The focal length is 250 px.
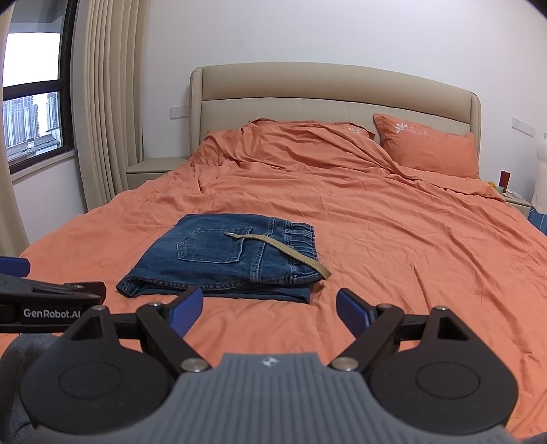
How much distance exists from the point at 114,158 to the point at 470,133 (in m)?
2.250

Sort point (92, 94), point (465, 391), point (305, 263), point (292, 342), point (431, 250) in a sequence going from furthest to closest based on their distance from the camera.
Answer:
point (92, 94)
point (431, 250)
point (305, 263)
point (292, 342)
point (465, 391)

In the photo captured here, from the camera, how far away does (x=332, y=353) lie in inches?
11.15

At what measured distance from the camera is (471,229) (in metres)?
0.602

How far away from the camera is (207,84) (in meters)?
1.435

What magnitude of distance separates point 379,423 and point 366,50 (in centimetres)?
176.0

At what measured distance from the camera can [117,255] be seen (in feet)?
1.418

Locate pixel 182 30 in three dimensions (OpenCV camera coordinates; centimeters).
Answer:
(-67.1, -145.2, 132.9)

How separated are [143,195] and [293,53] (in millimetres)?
1279

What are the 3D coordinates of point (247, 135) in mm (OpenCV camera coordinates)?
(-142, -481, 1217)

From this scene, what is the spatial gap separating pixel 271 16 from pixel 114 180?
148.5cm

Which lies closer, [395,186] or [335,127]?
[395,186]

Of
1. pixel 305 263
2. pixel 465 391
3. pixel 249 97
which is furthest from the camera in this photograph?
pixel 249 97

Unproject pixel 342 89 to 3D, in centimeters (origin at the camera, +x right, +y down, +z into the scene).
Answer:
(40.3, -84.4, 131.0)

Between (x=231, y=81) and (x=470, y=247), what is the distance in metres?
1.550

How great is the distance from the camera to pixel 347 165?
1057mm

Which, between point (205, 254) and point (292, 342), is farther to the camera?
point (205, 254)

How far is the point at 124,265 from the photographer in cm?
40.9

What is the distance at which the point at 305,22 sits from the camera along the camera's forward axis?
47.69 inches

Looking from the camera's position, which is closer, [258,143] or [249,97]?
[258,143]

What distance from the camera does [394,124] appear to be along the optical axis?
1.199 m

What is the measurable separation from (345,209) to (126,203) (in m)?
0.651

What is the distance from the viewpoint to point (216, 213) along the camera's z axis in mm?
593
